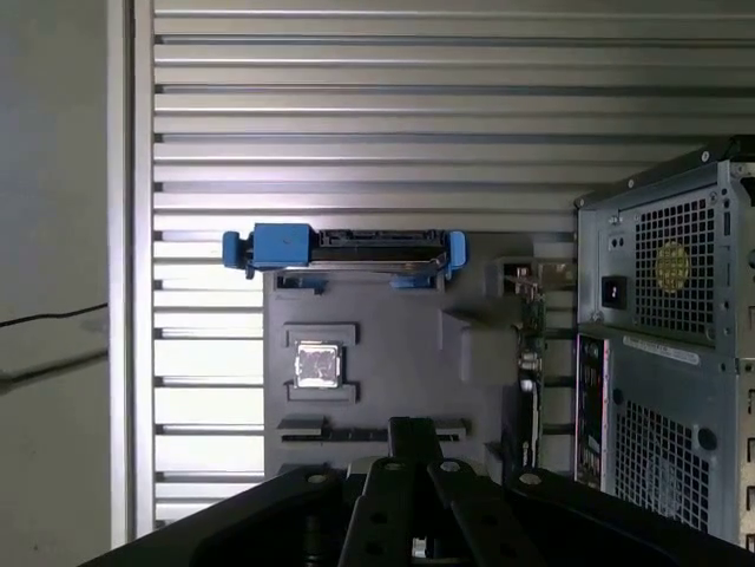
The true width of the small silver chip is 3 centimeters.
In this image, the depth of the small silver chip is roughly 36 centimeters.
